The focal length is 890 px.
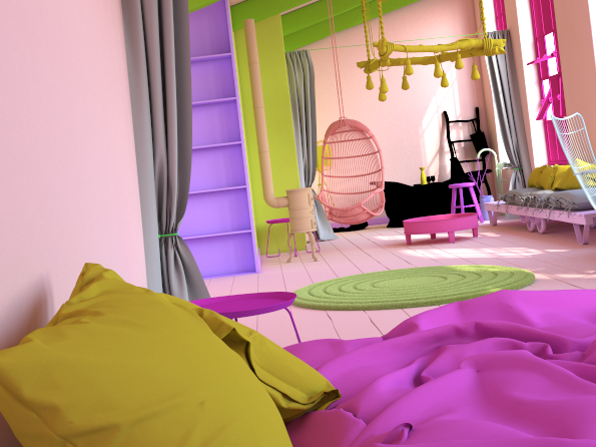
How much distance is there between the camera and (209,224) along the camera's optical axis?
9593 millimetres

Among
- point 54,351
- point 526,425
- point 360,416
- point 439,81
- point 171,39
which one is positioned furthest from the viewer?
point 439,81

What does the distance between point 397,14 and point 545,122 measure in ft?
11.3

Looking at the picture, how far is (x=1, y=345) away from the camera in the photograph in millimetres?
2051

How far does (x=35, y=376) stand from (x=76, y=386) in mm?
77

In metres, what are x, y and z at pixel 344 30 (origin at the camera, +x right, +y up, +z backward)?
(0.77, 3.21, -14.73)

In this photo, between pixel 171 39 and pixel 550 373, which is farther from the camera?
pixel 171 39

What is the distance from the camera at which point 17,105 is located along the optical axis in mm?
2400

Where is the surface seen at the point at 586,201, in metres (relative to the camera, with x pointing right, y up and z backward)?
(2.85, 0.22, -9.04)

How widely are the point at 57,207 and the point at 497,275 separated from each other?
16.1 ft

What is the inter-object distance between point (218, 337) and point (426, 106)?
12953 mm

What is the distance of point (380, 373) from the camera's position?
2.74 metres

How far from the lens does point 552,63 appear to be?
12646 mm

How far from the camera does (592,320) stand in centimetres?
328

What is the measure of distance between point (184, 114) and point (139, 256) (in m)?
0.88

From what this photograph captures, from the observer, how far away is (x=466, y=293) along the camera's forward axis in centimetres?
631

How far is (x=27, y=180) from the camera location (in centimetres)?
243

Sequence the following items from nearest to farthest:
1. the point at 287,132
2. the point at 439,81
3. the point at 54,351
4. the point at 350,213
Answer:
the point at 54,351 → the point at 350,213 → the point at 287,132 → the point at 439,81

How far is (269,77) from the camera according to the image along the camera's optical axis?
11.5 m

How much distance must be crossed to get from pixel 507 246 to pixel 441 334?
6800mm

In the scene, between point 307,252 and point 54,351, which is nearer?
point 54,351

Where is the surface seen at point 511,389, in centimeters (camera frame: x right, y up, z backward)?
(55, -43, -237)

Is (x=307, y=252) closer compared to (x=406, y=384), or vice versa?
(x=406, y=384)
